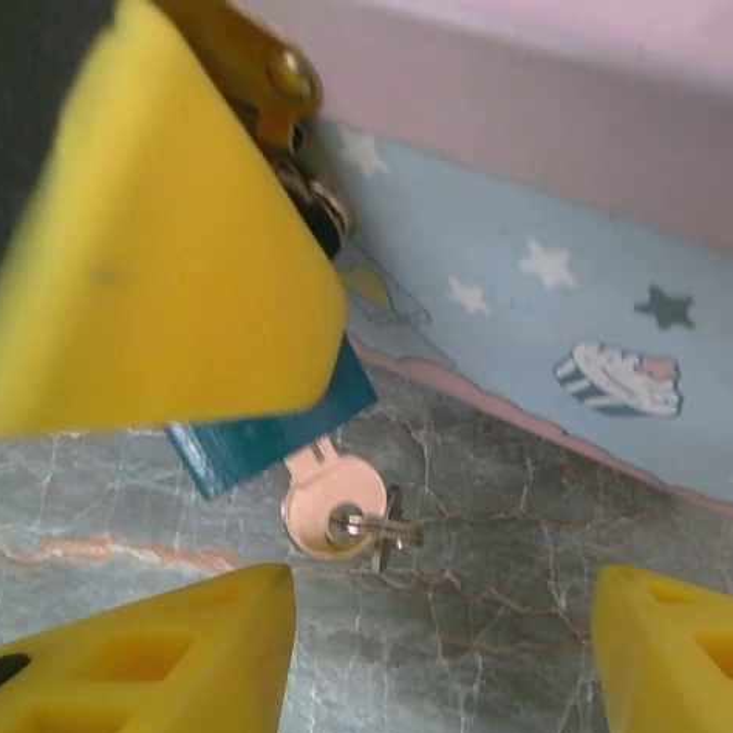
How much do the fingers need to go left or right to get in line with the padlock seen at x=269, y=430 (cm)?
Something like 2.0 cm left.
